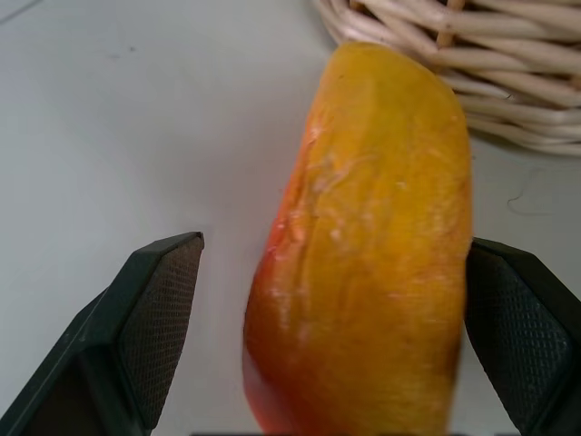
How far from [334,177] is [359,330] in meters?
0.03

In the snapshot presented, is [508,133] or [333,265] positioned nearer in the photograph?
[333,265]

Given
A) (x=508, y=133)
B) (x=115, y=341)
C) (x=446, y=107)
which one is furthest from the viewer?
(x=508, y=133)

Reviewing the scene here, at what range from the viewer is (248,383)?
0.238 feet

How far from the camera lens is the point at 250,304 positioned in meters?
0.08

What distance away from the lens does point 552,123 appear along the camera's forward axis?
107mm

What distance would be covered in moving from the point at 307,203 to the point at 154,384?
47 mm

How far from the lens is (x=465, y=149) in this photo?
3.25 inches

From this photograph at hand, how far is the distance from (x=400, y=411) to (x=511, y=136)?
104mm

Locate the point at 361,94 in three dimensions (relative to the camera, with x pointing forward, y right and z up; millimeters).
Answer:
(83, 16, 29)

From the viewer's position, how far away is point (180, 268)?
84 millimetres

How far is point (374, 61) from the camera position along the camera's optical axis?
88mm

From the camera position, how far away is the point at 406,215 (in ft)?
0.24

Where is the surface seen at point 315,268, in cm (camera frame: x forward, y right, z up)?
(7.0, 0.5, -0.9)

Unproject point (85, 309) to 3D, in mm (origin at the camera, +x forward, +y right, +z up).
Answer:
(66, -38, -17)

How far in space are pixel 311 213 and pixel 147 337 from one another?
4.0 cm

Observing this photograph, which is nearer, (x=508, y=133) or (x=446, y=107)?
(x=446, y=107)

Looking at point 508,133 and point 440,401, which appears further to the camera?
point 508,133

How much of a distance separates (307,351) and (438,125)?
57mm

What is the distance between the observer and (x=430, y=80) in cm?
8.8

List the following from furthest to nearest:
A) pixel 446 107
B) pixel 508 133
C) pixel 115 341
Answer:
pixel 508 133, pixel 446 107, pixel 115 341

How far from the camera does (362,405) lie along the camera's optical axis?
64mm
